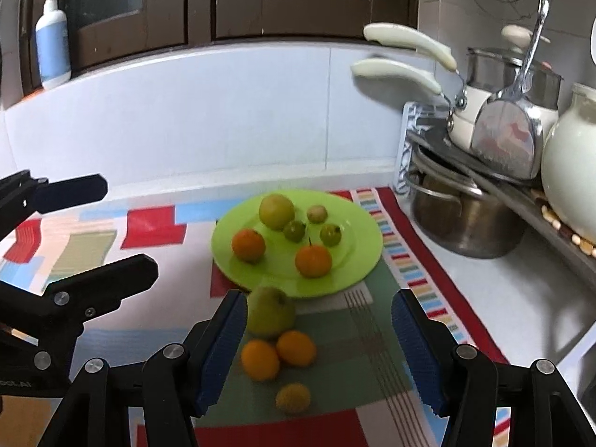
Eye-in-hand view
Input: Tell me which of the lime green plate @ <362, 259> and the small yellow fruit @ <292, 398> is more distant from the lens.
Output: The lime green plate is farther.
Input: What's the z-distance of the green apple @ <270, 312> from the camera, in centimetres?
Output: Its depth is about 24.0 centimetres.
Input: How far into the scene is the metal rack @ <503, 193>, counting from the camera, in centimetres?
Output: I'd estimate 26.4 centimetres.
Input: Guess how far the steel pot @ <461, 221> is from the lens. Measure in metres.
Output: The steel pot @ <461, 221> sits about 0.346 metres away.
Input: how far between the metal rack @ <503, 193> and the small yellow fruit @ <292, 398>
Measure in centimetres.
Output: 28.2 centimetres or so.
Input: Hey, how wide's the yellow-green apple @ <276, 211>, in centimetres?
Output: Close to 4.8 centimetres.
